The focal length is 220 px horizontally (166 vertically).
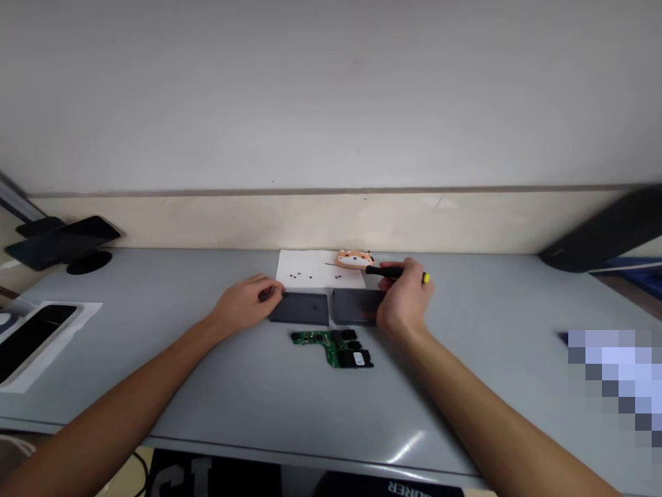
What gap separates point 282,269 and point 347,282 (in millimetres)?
128

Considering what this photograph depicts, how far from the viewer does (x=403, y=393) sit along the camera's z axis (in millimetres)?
290

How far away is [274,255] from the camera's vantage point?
46.3 centimetres

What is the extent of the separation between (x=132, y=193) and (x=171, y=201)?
0.256 ft

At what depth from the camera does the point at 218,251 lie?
0.46 metres

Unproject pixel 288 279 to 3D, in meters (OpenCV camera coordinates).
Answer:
(-0.082, 0.081, 0.412)

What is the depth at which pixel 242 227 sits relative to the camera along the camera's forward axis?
406 millimetres

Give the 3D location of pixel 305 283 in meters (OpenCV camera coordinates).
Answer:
(-0.050, 0.087, 0.412)

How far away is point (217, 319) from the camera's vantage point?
0.946 feet

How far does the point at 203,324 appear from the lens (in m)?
0.28

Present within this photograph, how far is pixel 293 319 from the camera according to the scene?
34.8 cm

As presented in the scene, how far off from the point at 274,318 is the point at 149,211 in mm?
363

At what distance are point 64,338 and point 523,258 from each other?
87.0 centimetres

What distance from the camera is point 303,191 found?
0.37 metres

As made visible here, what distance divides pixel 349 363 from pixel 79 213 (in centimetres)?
61.4

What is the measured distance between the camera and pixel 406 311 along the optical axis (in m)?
0.29

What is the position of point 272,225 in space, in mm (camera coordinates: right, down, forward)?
(-116, -59, 412)
